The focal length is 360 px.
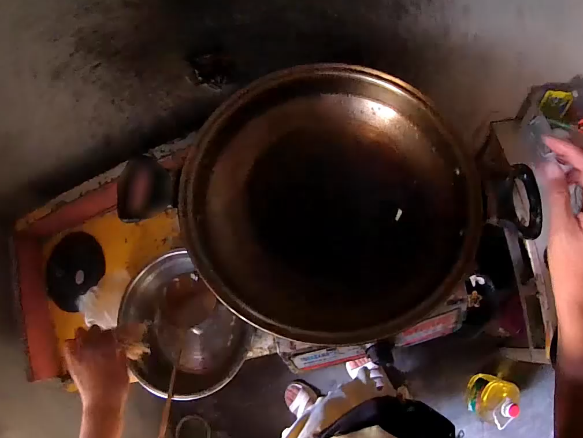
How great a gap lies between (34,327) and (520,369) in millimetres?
1802

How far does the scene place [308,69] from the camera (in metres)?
0.458

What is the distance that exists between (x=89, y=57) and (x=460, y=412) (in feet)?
5.544

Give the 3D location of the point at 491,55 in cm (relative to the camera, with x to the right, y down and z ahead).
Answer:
(45.9, -38.5, 65.2)

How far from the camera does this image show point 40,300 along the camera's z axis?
24.47 inches

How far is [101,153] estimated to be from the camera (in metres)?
0.704

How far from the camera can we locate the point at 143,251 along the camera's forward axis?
2.235ft

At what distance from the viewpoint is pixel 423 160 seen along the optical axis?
47.3 centimetres

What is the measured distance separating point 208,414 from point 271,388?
0.950ft

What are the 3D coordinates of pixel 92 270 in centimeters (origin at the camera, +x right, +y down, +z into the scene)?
(-41.9, 9.9, 66.1)

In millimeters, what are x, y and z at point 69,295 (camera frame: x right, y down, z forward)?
(-489, 156, 659)

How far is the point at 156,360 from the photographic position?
0.592 meters

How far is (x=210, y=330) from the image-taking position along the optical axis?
0.653 m

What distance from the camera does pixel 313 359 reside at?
0.508m

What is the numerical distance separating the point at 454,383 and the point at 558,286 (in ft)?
4.132

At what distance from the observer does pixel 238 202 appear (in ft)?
1.536
